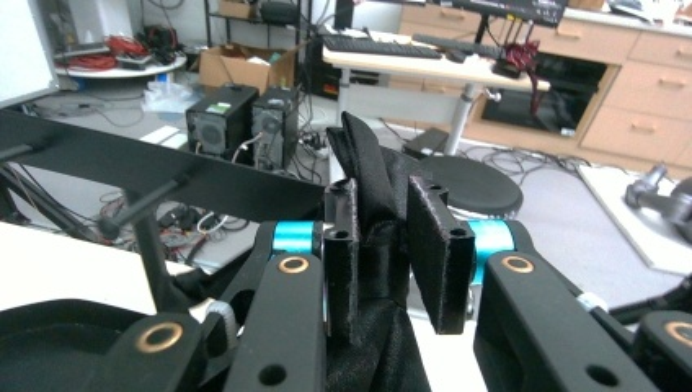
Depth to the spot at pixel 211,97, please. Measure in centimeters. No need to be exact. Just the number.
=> 148
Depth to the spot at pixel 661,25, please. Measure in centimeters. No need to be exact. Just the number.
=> 176
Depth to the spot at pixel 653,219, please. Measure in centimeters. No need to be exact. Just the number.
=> 177
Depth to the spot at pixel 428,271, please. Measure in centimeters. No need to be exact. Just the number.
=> 9
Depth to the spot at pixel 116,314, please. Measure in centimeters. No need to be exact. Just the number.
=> 26
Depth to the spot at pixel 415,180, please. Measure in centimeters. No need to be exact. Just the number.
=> 10
